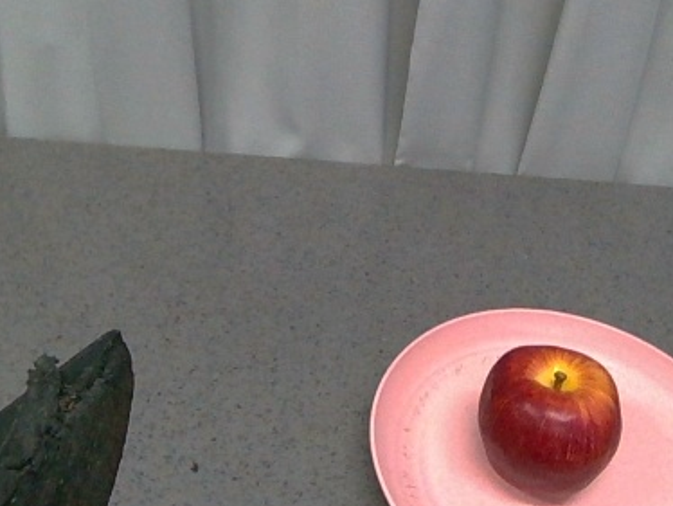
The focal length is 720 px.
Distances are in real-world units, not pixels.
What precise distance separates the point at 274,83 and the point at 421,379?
372 millimetres

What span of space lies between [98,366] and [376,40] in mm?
630

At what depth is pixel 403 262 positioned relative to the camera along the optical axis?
2.004ft

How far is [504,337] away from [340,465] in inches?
5.94

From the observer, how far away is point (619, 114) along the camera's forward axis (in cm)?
69.3

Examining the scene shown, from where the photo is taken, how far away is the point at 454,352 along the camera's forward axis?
1.609 feet

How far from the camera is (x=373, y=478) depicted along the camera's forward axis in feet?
1.40

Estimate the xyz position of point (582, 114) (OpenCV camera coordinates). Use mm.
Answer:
(242, -137, 696)

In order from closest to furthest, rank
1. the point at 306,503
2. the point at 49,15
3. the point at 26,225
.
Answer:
the point at 306,503
the point at 26,225
the point at 49,15

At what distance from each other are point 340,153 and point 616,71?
284 mm

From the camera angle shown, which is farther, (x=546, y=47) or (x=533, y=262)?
(x=546, y=47)

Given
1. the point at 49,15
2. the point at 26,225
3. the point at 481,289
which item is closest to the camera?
the point at 481,289

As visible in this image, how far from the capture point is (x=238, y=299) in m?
0.56

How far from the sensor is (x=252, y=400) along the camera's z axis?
47.6 centimetres

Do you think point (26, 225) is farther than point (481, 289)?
Yes

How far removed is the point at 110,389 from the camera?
0.09 meters

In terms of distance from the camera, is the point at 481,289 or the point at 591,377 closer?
the point at 591,377

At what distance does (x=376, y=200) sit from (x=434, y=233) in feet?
0.24

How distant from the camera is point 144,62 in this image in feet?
2.34

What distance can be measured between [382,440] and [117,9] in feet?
1.61

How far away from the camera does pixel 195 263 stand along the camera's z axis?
1.966 ft

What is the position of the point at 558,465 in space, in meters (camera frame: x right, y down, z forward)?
(0.117, 0.111, 0.377)

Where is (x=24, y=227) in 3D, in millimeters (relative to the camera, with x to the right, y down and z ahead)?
(-272, -22, 634)
